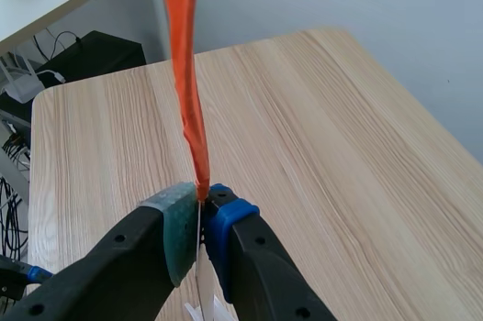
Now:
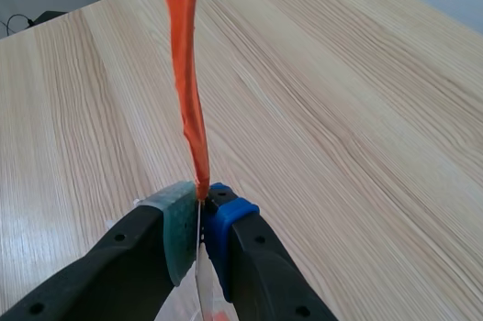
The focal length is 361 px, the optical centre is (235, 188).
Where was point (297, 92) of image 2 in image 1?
[329, 191]
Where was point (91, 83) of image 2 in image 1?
[153, 146]
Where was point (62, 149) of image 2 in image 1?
[126, 207]
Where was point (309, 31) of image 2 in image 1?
[345, 134]
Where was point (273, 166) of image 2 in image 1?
[304, 258]
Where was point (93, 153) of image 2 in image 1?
hidden
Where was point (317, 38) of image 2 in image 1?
[350, 141]
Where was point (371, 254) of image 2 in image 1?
out of view
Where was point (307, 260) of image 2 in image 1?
out of view
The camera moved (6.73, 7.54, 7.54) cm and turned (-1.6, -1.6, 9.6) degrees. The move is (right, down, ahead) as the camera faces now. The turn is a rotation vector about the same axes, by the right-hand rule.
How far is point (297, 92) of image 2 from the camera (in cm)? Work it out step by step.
In image 1: (329, 191)
Lens distortion: small
Corrected for the turn = (329, 191) rotated by (1.6, 1.6, -9.6) degrees = (338, 164)
Shift in y = 164 - 92 = 72 px
Pixels from centre = 164 - 188 = -24 px
Depth = (focal length * move down - pixels from centre * move ahead) / shift = (361 * 7.54 - (-24) * 7.54) / 72 = (2721.94 - (-180.96)) / 72 = 2902.9 / 72 = 40.3 cm
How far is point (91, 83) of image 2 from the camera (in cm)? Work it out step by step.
In image 1: (153, 146)
Lens distortion: small
Corrected for the turn = (153, 146) rotated by (1.6, 1.6, -9.6) degrees = (157, 149)
Shift in x = 157 - 91 = 66 px
Pixels from centre = 157 - 235 = -78 px
Depth = (focal length * move right - pixels from centre * move ahead) / shift = (361 * 6.73 - (-78) * 7.54) / 66 = (2429.53 - (-588.12)) / 66 = 3017.65 / 66 = 45.7 cm
